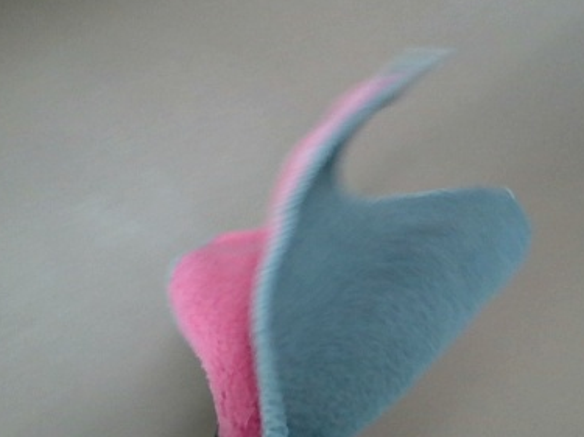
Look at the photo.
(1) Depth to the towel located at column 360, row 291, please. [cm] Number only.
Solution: 20.5
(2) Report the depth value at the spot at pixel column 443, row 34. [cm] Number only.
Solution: 50.7
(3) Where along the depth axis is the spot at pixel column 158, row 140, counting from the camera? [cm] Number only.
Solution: 45.9
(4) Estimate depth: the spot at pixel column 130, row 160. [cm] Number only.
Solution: 45.4
